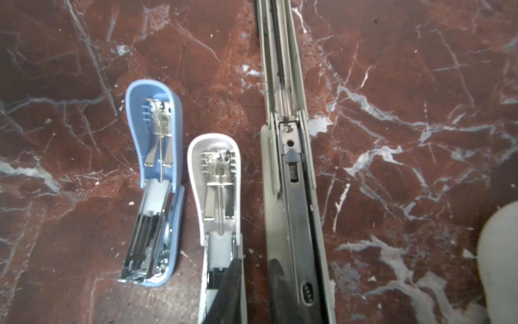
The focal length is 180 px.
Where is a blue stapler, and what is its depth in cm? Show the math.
Position in the image: (153, 106)
Edge pixels: (149, 286), (157, 81)
Size in pixels = sqrt((157 - 149)^2 + (286 - 81)^2) = 205 px
Actual size: about 11.1 cm
Distance from the camera = focal length * actual size / size in pixels = 180 * 11.1 / 205 = 9.7 cm
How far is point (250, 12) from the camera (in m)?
0.159
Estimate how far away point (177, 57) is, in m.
0.153
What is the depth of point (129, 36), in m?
0.160
